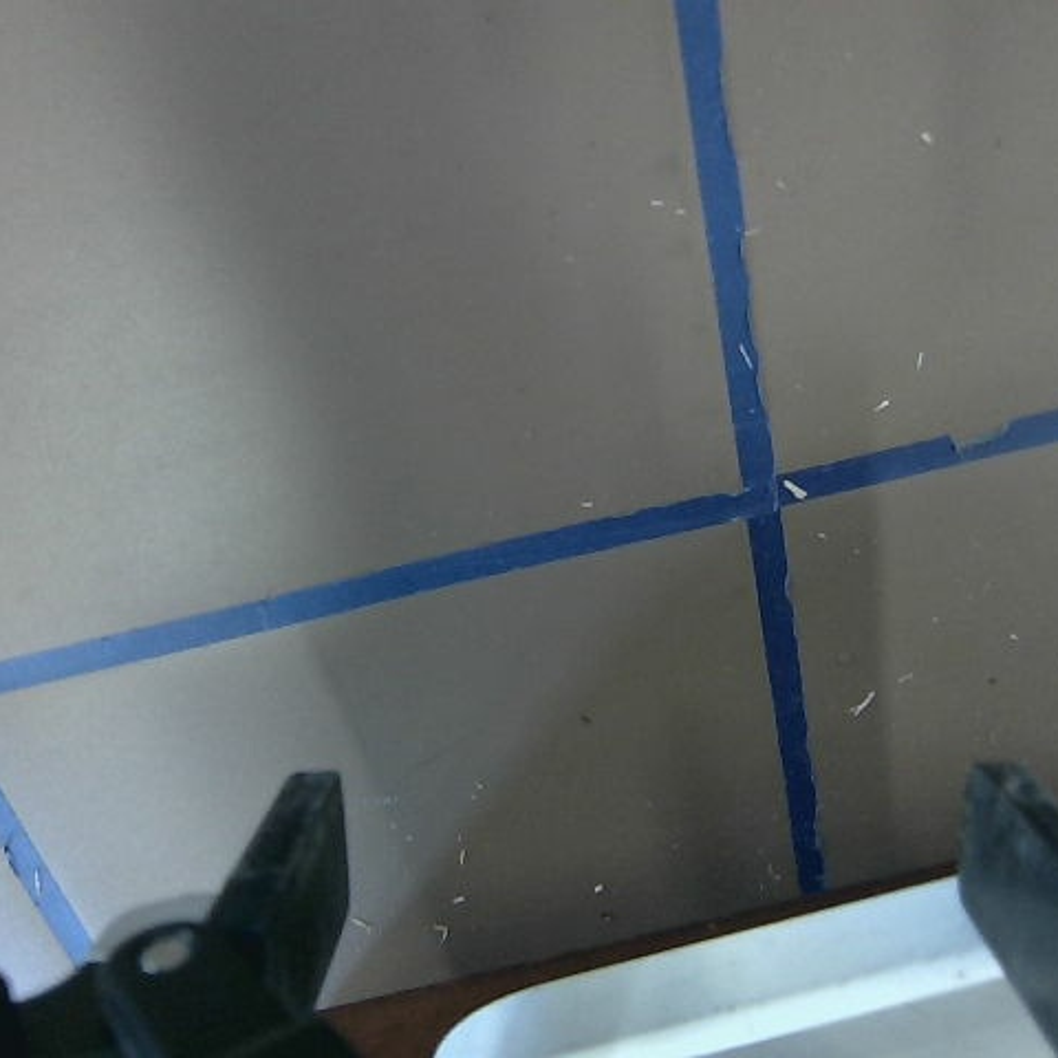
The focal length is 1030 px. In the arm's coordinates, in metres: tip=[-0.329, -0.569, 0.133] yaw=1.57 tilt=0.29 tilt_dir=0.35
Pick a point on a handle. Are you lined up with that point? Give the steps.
Handle: pixel (849, 997)
Where the gripper would land: (579, 452)
Gap right in the image: about 0.054 m
Gap up in the image: about -0.106 m
Image right, in the arm's axes = (cos(yaw), sin(yaw)) = (cos(1.57), sin(1.57)) = (0.001, 1.000)
Image up, in the arm's axes = (-sin(yaw), cos(yaw)) = (-1.000, 0.001)
Move = gap right * image right + gap up * image up = 0.054 * (0.001, 1.000) + (-0.106) * (-1.000, 0.001) = (0.106, 0.054) m
Goal = tip + move = (-0.329, -0.569) + (0.106, 0.054) = (-0.223, -0.515) m
Length of the move = sqrt(0.106^2 + 0.054^2) = 0.119 m
Lined up (within 0.02 m)? 0.119 >= 0.02, so no
